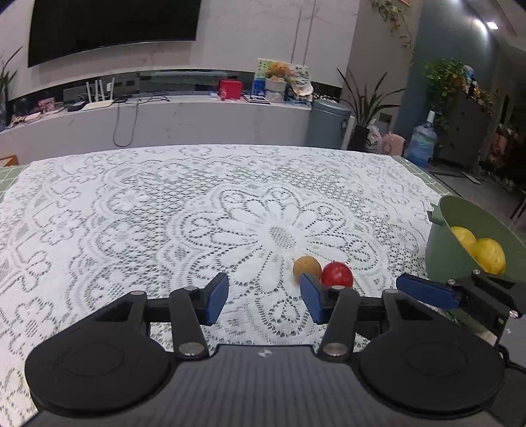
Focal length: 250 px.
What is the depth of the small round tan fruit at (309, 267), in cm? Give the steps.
True size ≈ 2.5 cm
Edges: (292, 271), (320, 265)
Apparent size = √((320 - 292)² + (271 - 265)²) = 29 px
Depth = focal length × true size / apparent size = 250 × 2.5 / 29 = 21.6 cm
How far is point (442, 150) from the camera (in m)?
2.130
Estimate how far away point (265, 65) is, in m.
1.474
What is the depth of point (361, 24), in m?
1.420
